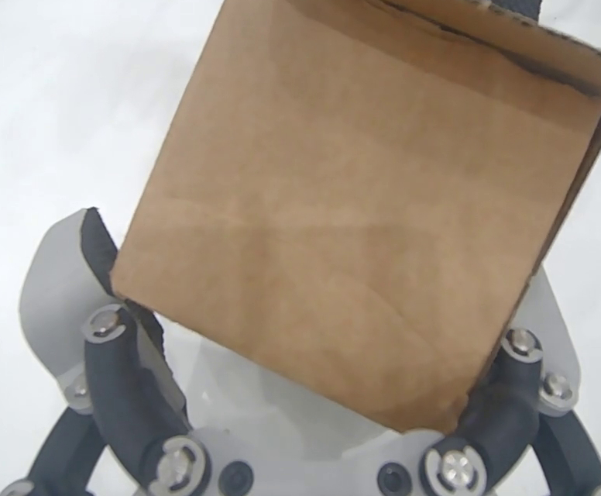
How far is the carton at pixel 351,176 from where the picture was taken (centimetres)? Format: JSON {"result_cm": 7.5}
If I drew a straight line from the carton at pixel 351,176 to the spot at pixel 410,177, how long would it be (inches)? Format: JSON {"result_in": 0.5}
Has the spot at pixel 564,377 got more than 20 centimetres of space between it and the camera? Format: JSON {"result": false}
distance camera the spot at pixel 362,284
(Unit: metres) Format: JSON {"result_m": 0.077}
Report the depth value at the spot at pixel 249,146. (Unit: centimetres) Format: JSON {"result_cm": 7.7}
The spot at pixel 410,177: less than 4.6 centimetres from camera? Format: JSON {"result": false}
